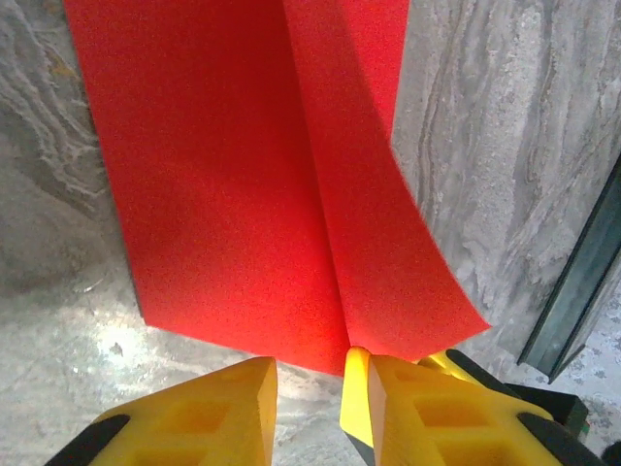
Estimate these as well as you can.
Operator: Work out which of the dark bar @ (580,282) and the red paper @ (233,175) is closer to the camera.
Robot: The red paper.
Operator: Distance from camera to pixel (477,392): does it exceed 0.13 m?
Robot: Nope.
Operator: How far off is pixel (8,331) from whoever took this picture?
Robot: 0.085 m.
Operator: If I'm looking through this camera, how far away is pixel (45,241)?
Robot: 0.082 m.
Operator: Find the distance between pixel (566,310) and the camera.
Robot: 0.464 m.
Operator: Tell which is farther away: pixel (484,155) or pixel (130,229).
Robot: Pixel (484,155).
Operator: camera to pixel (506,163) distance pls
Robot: 0.226 m.
